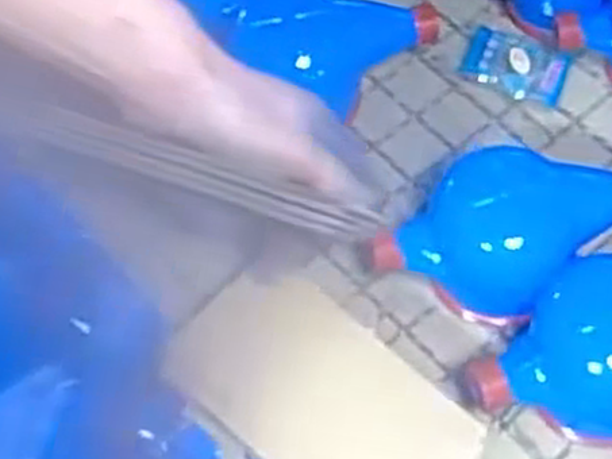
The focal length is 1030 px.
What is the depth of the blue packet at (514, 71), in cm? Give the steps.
Opposite edges: (465, 48), (565, 83)
Physical size ≈ 7.1 cm
Apparent size = √((565 - 465)² + (83 - 48)²) = 106 px
Depth = focal length · physical size / apparent size = 1030 · 7.1 / 106 = 69.0 cm
